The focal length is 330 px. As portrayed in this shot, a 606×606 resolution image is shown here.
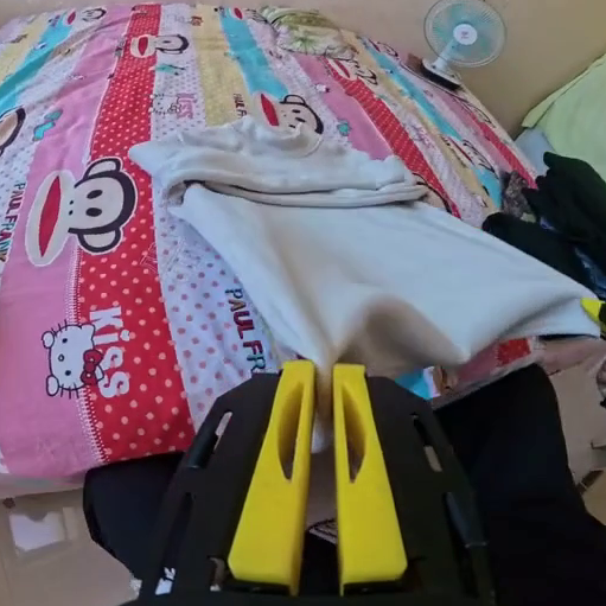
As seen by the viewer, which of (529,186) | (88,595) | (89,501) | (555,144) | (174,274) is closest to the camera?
(89,501)

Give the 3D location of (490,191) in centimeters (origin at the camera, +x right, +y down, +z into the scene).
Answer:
(53.7, -34.9, 87.9)

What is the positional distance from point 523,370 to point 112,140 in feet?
2.941

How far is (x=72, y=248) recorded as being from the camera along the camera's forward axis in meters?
0.397

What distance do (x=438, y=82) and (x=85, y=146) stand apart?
149.7 cm

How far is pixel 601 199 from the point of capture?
2.112 feet

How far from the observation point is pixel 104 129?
1.740 ft

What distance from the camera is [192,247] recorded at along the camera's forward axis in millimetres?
444

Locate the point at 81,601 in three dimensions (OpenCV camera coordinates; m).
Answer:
(-0.582, 0.696, 0.500)

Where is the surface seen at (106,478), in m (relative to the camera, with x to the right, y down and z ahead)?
(-0.220, 0.180, 0.296)

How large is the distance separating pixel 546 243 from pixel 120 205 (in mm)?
876

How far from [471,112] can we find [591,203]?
2.761 ft

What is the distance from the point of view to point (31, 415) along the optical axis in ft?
0.898

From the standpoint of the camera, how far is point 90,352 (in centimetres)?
32.3

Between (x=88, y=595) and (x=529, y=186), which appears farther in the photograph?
(x=529, y=186)

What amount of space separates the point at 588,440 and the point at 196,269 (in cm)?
217.3

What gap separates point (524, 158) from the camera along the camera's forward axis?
1181mm

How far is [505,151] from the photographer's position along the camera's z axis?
3.744ft

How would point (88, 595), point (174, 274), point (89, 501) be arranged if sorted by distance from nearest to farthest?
point (89, 501)
point (174, 274)
point (88, 595)

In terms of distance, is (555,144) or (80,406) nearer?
(80,406)

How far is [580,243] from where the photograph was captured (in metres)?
0.658

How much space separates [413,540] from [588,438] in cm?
221.5

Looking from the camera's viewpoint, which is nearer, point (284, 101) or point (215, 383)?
point (215, 383)
